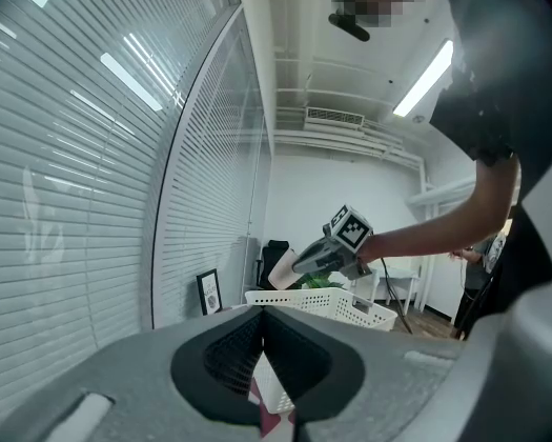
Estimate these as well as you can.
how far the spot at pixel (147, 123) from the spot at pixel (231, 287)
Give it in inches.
45 in
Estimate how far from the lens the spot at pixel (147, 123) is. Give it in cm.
29 cm
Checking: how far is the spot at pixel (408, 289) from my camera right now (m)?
2.54 m
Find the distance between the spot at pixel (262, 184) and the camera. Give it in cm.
202 cm
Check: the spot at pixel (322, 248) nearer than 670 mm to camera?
yes
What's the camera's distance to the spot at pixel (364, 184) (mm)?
2813 mm
